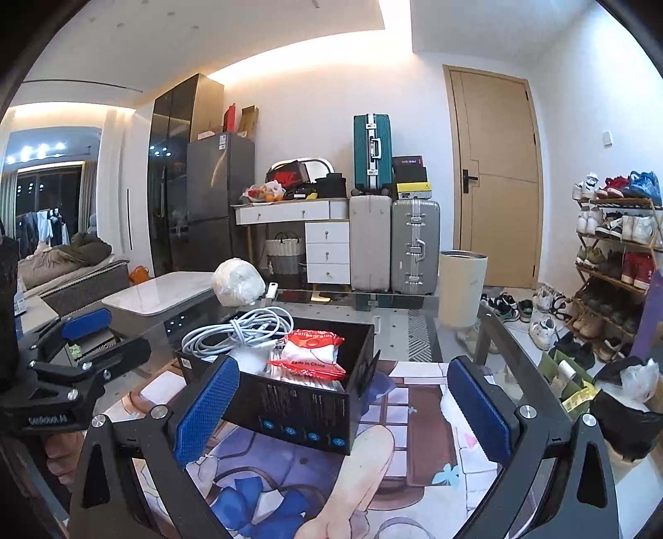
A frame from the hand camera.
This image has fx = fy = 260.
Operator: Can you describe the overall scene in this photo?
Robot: A glass-topped table in a home holds an open black box with a coiled white cable and a packet inside, with gripper jaws with blue pads around it. Behind it are suitcases, a white desk with drawers, a tall dark fridge and a closed wooden door. A rack full of shoes stands on the right, and a sofa and hanging clothes can be seen on the left.
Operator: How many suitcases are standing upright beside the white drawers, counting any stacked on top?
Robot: There are three suitcases.
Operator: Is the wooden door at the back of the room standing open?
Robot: No, the wooden door is closed.
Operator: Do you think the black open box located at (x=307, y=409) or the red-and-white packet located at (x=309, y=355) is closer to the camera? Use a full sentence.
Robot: Between the red-and-white packet located at (x=309, y=355) and the black open box located at (x=307, y=409), the nearer to the camera turns out to be the black open box.
